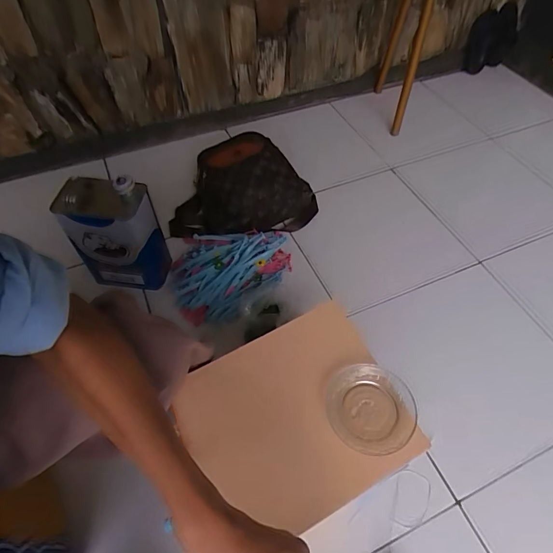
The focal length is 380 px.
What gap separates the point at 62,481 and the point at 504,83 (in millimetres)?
1685

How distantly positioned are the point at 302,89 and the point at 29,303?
1.232 metres

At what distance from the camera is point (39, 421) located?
1.181 ft

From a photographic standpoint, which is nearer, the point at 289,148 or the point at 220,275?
the point at 220,275

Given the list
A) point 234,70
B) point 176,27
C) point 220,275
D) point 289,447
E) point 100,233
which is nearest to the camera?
point 289,447

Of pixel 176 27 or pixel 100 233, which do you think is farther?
pixel 176 27

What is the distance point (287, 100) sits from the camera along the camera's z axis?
123.9cm

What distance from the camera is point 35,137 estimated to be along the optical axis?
0.989 m

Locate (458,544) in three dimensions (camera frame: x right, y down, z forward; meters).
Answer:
(0.300, 0.440, 0.630)

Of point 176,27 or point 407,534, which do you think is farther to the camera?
point 176,27

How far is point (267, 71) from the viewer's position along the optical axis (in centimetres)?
116.4

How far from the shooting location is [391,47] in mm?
1224

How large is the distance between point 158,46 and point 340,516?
1141mm

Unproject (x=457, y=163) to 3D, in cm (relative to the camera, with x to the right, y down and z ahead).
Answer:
(53.9, -33.6, 114.3)

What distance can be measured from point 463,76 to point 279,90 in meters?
0.704

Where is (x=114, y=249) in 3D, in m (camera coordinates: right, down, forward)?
(-0.324, -0.054, 0.767)

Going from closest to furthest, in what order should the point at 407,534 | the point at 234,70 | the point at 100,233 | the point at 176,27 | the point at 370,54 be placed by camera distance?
1. the point at 407,534
2. the point at 100,233
3. the point at 176,27
4. the point at 234,70
5. the point at 370,54

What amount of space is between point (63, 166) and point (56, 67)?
25.0 centimetres

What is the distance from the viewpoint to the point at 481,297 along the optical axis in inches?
35.59

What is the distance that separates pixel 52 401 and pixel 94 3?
0.936 metres

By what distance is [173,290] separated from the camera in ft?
2.733

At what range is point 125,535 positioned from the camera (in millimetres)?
615

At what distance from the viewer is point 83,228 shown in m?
0.730
